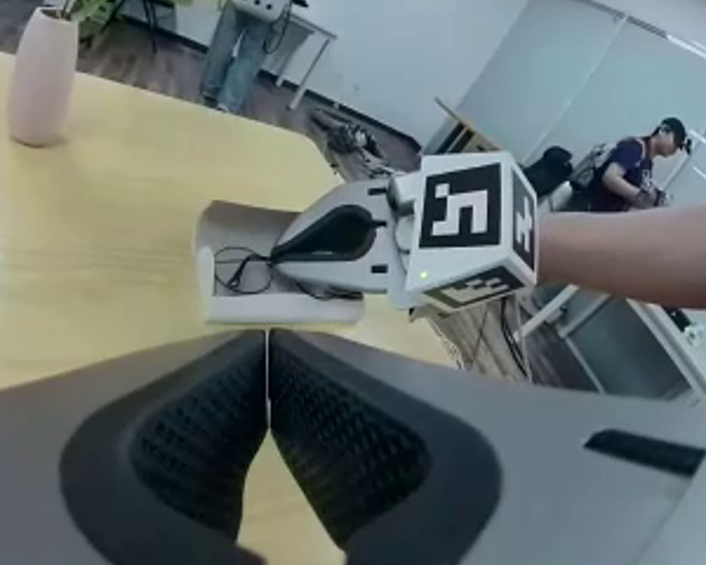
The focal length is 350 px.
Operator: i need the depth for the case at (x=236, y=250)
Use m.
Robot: 0.31 metres
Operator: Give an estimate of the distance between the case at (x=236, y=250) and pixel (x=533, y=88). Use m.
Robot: 3.84 metres
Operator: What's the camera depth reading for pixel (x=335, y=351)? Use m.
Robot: 0.11 metres
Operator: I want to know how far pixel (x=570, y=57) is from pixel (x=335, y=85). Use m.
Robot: 2.34 metres
